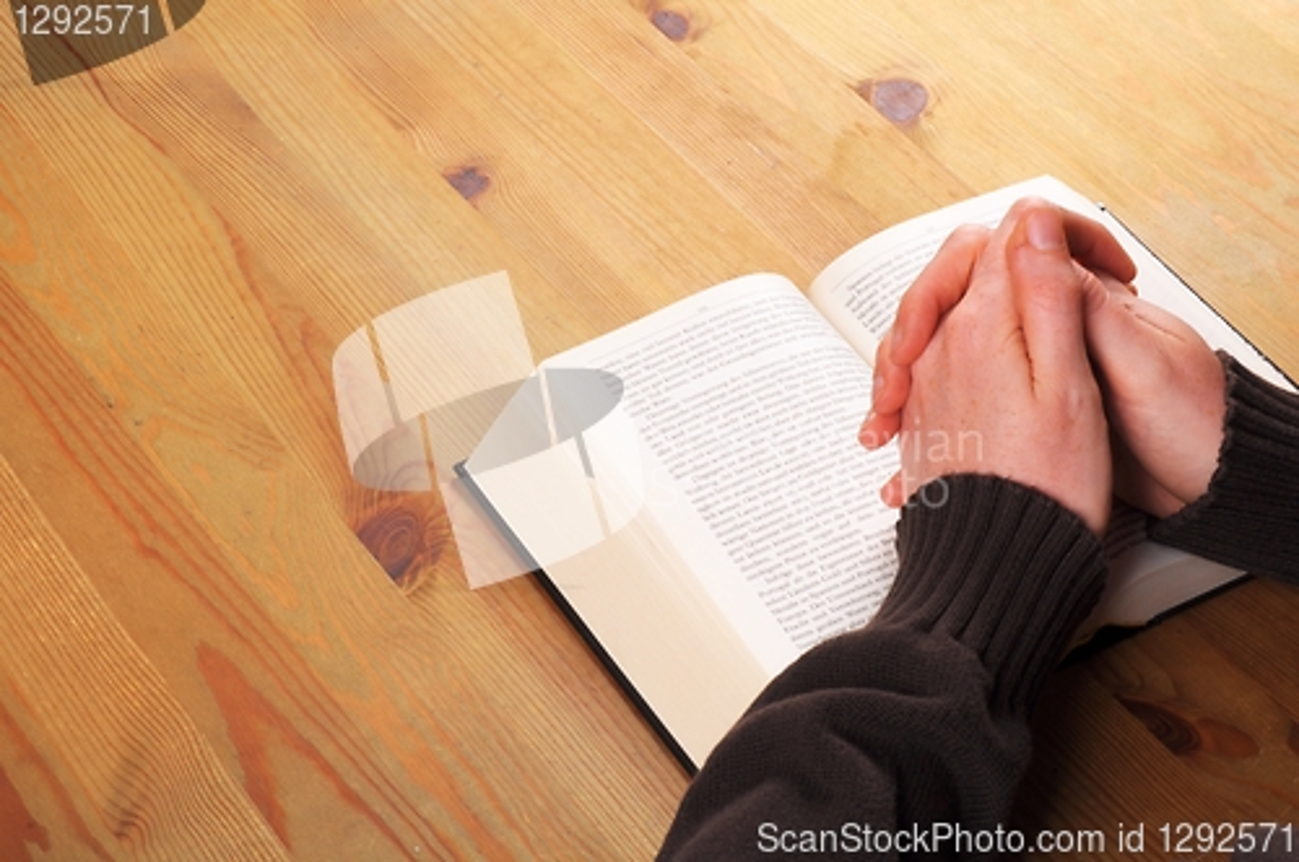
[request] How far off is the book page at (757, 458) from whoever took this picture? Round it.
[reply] 88 cm
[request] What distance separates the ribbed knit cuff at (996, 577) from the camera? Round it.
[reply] 84 cm
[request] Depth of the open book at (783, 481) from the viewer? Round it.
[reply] 88 cm
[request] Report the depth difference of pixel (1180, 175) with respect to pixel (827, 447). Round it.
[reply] 13 cm
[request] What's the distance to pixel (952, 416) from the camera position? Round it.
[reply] 89 cm
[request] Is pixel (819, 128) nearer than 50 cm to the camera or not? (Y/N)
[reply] N
